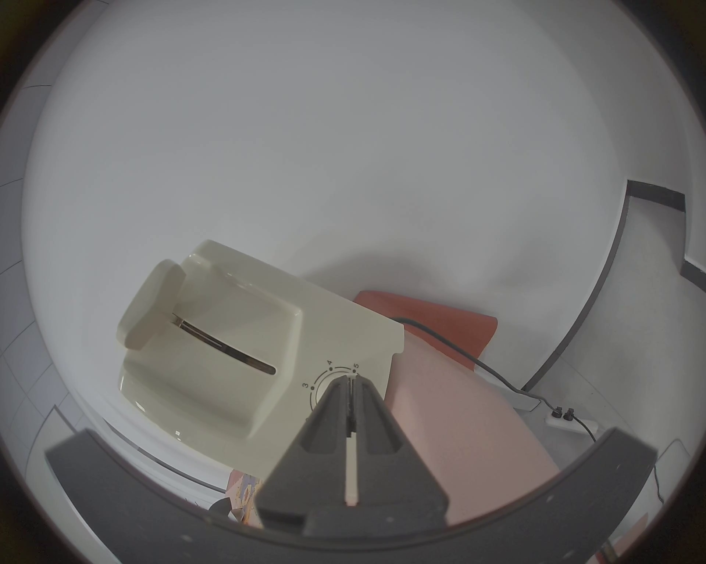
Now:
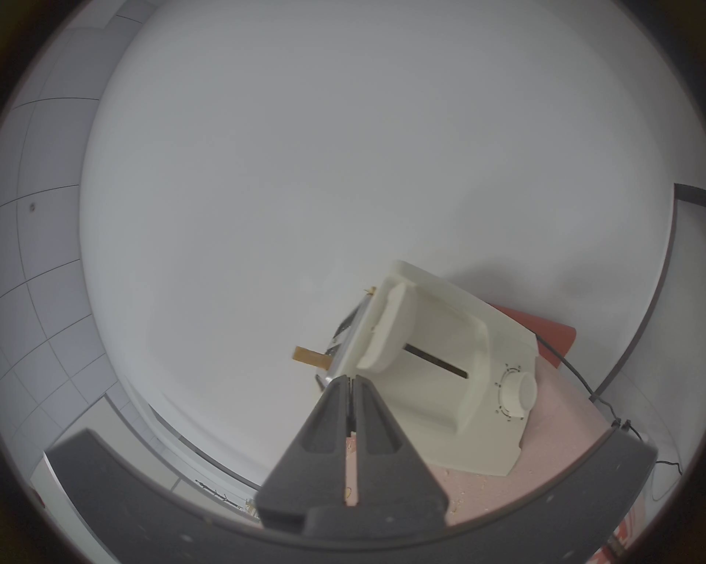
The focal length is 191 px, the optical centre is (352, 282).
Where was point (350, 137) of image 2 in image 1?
[230, 122]
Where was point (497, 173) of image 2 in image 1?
[390, 150]
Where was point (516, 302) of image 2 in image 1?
[420, 292]
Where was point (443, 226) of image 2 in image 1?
[325, 211]
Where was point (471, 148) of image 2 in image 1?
[359, 124]
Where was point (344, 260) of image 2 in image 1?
hidden
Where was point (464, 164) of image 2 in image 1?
[348, 142]
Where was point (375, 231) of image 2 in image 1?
[253, 219]
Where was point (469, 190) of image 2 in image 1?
[353, 169]
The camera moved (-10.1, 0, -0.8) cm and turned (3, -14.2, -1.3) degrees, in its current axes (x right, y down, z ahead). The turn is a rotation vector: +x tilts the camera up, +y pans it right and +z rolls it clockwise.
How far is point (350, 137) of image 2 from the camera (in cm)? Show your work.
Match in image 1: (230, 122)
Lens distortion: too large to triangulate
Depth by eye ≈ 22.7 cm
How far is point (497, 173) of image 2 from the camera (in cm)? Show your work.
Match in image 1: (390, 150)
Lens distortion: too large to triangulate
Depth by eye ≈ 20.6 cm
